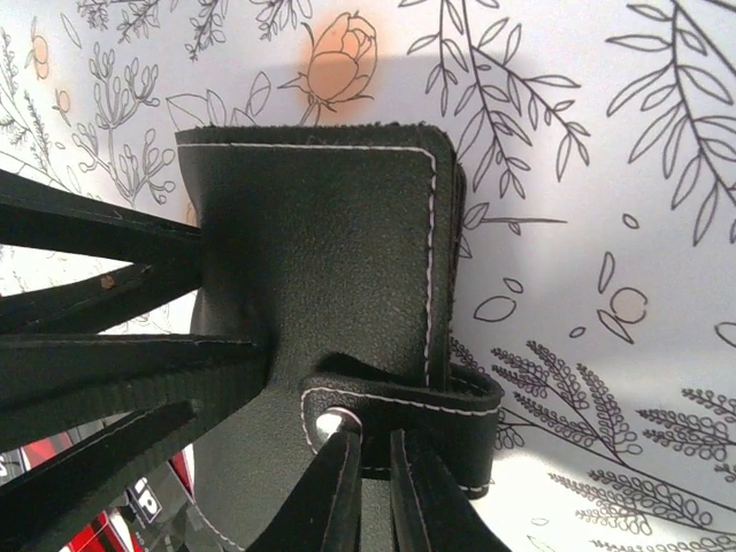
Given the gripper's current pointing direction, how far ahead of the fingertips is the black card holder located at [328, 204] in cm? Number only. 1.6
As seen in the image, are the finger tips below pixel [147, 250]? yes
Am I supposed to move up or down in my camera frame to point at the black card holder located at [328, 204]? up
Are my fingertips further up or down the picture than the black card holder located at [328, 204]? down
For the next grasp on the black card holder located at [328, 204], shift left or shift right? left
